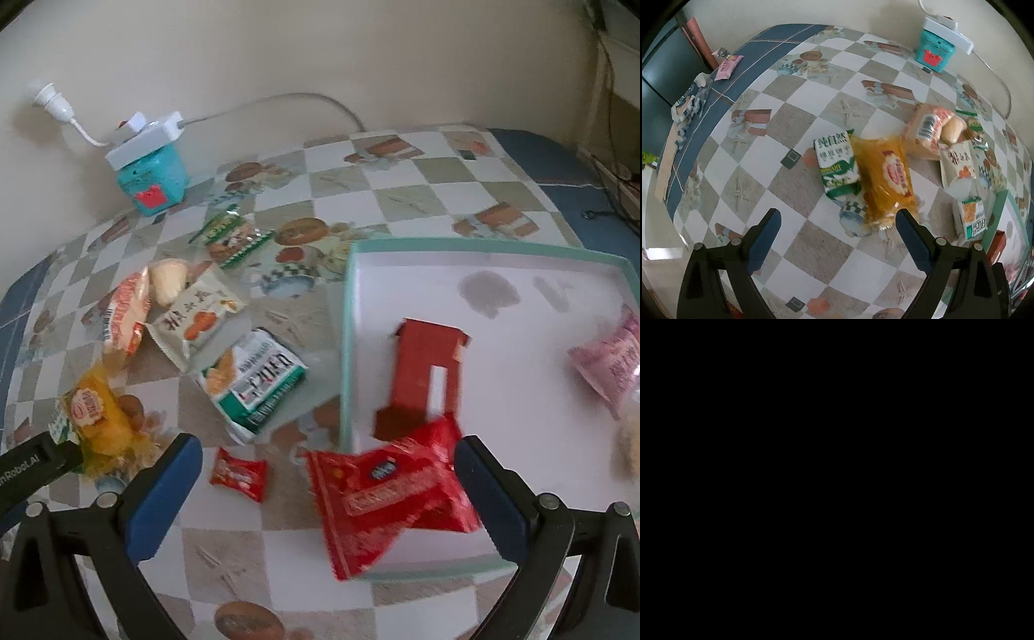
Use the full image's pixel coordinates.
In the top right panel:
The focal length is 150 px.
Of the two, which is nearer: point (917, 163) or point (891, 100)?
point (917, 163)

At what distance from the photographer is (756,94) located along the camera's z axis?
22.9cm

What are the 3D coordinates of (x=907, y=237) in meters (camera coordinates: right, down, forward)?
(0.048, 0.046, 0.086)

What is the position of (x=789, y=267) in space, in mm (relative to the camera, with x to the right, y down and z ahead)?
(-60, 124, 153)

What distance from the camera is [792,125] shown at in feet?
0.68

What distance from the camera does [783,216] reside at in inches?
6.77

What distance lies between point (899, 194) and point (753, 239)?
12.6cm

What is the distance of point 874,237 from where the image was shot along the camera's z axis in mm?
162

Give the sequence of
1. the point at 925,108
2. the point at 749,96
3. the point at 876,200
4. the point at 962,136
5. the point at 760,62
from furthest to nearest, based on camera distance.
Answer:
the point at 760,62, the point at 749,96, the point at 962,136, the point at 925,108, the point at 876,200

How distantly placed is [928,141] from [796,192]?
0.17 m

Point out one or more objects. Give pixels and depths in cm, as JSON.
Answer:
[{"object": "orange pack", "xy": [928, 128], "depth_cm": 14.9}, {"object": "white pack", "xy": [958, 162], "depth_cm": 16.3}]

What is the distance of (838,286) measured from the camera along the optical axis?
0.476 ft

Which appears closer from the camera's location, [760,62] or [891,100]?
[891,100]

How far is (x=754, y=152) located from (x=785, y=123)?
0.06 metres

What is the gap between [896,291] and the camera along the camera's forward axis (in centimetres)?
13.9

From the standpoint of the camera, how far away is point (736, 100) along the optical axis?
0.23 metres

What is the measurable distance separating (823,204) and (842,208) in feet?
0.08

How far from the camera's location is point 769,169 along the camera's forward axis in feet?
0.62
